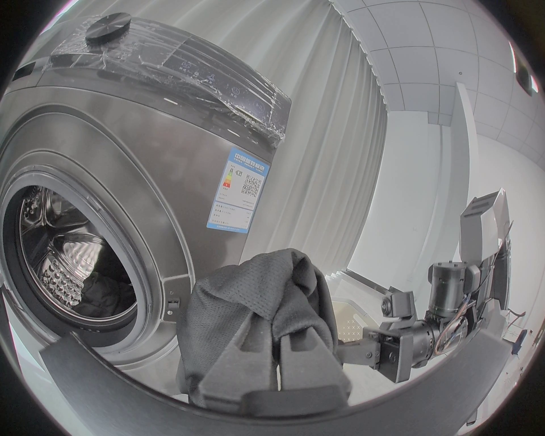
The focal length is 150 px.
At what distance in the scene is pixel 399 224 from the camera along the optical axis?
1681mm

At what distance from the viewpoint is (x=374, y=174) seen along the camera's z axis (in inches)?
71.41

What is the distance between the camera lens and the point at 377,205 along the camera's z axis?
1931 mm

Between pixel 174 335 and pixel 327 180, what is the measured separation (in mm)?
1150

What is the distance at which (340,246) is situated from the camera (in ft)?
5.297

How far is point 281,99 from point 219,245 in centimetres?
24.5

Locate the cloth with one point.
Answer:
[256, 296]

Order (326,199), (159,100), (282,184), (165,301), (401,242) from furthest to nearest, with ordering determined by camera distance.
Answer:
(401,242), (326,199), (282,184), (165,301), (159,100)

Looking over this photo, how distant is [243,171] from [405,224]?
7.841ft

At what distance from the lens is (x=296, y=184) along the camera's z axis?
0.872 metres

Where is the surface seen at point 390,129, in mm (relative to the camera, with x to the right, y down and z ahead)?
(2005, -1488, 1841)

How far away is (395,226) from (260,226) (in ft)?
6.632

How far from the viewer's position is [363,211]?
182.3 cm

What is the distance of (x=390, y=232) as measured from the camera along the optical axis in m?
1.754

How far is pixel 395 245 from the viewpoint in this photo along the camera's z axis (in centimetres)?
168.4

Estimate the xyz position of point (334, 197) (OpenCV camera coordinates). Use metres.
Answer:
(0.521, -0.170, 1.173)

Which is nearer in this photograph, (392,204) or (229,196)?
(229,196)

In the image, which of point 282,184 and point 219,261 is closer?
point 219,261
